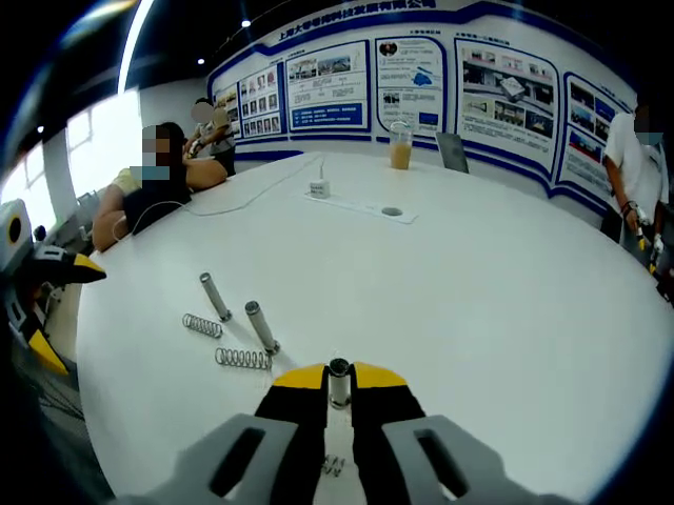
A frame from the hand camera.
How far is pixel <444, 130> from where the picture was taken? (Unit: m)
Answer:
Approximately 1.578 meters.
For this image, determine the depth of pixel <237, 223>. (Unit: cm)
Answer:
It's 39.9 centimeters away.
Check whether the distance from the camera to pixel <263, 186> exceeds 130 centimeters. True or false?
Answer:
false
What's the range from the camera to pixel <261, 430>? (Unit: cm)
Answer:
About 5.2 centimeters.
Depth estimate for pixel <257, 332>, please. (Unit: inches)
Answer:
6.4 inches or so.
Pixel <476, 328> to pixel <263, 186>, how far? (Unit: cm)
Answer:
Best guess: 61.0 centimeters.
